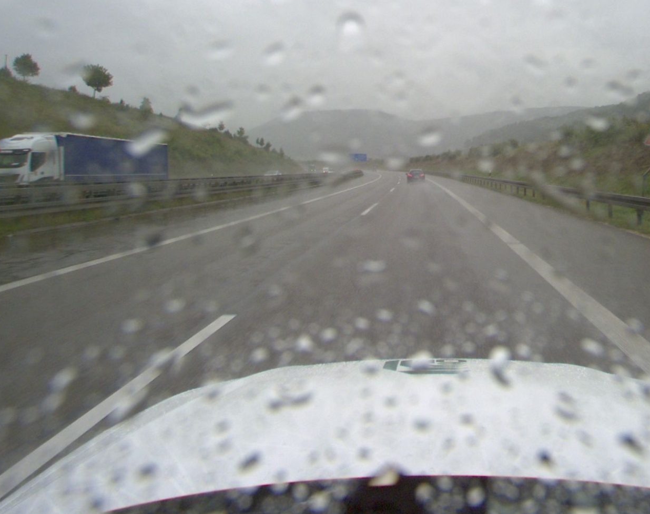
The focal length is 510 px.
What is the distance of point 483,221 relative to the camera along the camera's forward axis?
1415 centimetres

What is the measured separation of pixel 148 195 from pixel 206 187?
20.4 feet

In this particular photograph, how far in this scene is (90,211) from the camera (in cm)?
1806

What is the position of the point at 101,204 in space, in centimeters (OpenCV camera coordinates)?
(-713, -181, 1822)

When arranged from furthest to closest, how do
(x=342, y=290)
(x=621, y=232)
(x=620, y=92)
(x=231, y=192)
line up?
(x=231, y=192), (x=620, y=92), (x=621, y=232), (x=342, y=290)

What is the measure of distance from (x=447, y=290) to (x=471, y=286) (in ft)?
1.28

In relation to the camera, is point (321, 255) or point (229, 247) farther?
point (229, 247)

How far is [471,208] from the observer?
18.3 metres

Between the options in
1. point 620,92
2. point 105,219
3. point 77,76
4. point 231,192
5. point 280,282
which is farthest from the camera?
point 231,192

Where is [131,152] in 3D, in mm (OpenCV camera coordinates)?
(-14557, -8137, 41783)

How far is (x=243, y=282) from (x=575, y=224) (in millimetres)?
9234

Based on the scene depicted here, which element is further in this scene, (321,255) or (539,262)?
(321,255)

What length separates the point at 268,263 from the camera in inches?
345

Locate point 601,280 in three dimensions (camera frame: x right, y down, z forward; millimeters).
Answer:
(3617, 349, 6314)

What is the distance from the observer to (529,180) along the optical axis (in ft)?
130

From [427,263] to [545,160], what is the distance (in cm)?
4167

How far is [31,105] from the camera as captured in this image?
13978 millimetres

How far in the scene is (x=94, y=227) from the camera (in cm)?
1774

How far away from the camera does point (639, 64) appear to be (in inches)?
435

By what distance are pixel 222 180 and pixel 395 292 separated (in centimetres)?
2316

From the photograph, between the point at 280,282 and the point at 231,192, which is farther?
the point at 231,192

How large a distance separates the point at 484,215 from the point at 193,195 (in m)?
14.2

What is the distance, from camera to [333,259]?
29.8ft
